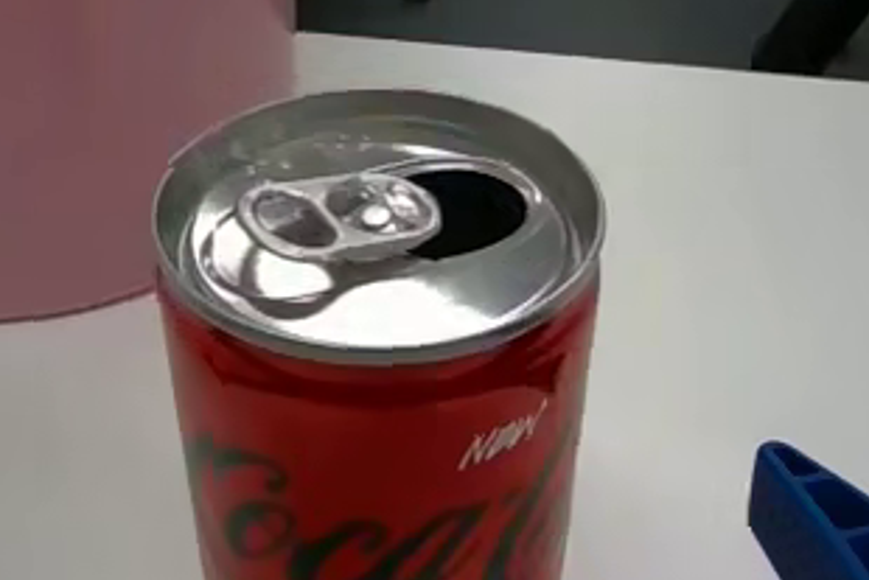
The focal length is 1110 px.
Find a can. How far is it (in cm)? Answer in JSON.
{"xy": [385, 477], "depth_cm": 11.6}
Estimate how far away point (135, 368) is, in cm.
25.3
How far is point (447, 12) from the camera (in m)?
2.36
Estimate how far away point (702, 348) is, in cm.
25.4
